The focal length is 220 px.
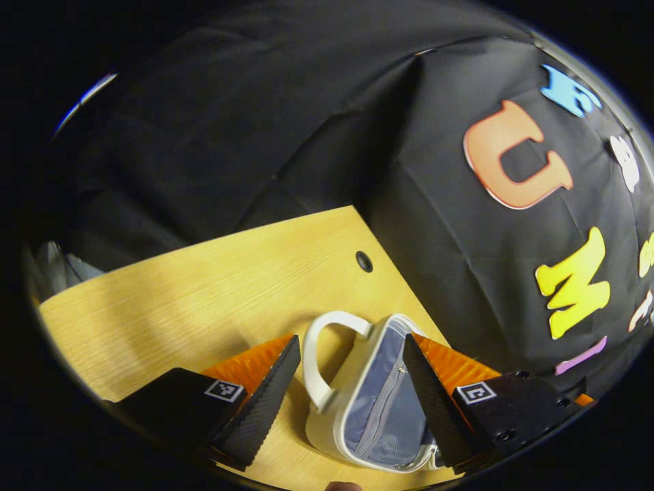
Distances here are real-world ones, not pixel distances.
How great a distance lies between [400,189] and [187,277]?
1.597ft

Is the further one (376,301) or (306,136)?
(306,136)

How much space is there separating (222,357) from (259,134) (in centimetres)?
52.3

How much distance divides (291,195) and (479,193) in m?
0.52

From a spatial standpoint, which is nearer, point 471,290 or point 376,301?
point 376,301

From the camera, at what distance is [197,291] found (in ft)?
0.57

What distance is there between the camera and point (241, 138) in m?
0.45

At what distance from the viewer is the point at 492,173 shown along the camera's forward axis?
0.38m

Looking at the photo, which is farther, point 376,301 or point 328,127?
point 328,127

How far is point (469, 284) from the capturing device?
463 millimetres

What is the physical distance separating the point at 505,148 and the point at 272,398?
2.113 feet

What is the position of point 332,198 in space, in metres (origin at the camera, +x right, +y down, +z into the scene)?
(0.014, -0.148, 0.592)

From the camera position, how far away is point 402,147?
45.6 centimetres

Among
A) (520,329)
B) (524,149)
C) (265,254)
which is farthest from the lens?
(520,329)

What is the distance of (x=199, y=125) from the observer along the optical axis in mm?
375

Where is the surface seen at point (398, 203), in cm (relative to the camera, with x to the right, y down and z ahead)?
(17.5, -12.0, 50.6)

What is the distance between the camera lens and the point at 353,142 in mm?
505

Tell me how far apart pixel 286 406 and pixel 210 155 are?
1.935 ft

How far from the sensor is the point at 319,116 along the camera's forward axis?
458mm

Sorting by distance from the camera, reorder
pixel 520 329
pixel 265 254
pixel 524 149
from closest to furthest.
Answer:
1. pixel 265 254
2. pixel 524 149
3. pixel 520 329

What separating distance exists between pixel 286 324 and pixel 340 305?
0.342 ft

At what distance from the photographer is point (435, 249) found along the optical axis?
1.604 ft

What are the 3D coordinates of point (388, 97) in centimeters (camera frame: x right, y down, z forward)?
(13.6, -43.0, 40.8)
